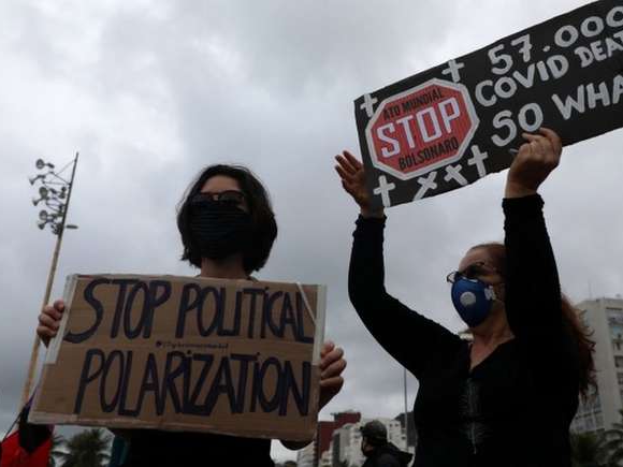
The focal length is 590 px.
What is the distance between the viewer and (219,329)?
6.80 feet

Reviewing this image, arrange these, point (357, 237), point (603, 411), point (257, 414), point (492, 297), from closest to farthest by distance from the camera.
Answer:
point (257, 414) < point (492, 297) < point (357, 237) < point (603, 411)

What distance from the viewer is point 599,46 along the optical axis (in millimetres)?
2609

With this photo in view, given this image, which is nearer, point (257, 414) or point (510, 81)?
point (257, 414)

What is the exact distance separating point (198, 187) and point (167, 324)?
0.78 m

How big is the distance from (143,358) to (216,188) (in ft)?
2.76

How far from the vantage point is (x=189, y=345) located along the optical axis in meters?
2.04

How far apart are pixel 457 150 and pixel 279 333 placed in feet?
4.01

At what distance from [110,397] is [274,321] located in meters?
0.58

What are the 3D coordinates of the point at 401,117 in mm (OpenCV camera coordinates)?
(444, -574, 2915)

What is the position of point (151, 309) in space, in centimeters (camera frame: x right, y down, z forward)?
(-56, 27, 212)

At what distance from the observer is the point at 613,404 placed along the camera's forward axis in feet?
223

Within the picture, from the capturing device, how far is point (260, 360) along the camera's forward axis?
6.66 ft

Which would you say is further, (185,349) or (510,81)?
(510,81)

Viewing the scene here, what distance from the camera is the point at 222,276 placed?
7.88 feet

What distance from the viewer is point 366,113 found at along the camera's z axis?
300 centimetres

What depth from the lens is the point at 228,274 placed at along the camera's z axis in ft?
7.92

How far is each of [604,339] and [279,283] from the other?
80.0 metres

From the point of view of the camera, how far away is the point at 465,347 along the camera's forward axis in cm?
250

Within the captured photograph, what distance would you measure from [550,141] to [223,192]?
1339mm

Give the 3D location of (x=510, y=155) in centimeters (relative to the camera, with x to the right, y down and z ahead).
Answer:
(86, -34, 251)

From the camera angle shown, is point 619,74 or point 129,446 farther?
point 619,74

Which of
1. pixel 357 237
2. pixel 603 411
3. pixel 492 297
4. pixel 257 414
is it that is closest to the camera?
pixel 257 414
